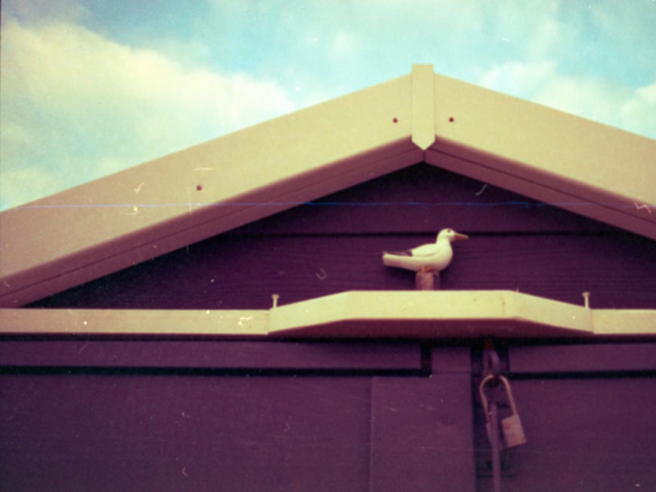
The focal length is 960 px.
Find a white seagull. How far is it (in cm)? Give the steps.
Pixel: (426, 253)
Edges: (386, 265), (469, 237)
Size in pixels = √((469 - 386)² + (265 - 237)²) = 88 px
Physical size ≈ 14.4 cm
Depth = focal length · physical size / size in pixels = 960 · 14.4 / 88 = 157.1 cm
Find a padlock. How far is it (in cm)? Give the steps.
Pixel: (512, 422)
Edges: (505, 378), (514, 446)
Size in pixels = √((514 - 505)² + (446 - 378)²) = 69 px
Physical size ≈ 10.2 cm
Depth = focal length · physical size / size in pixels = 960 · 10.2 / 69 = 141.9 cm
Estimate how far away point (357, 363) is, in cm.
150.7
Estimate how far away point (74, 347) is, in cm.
155.9
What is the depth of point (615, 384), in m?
1.49
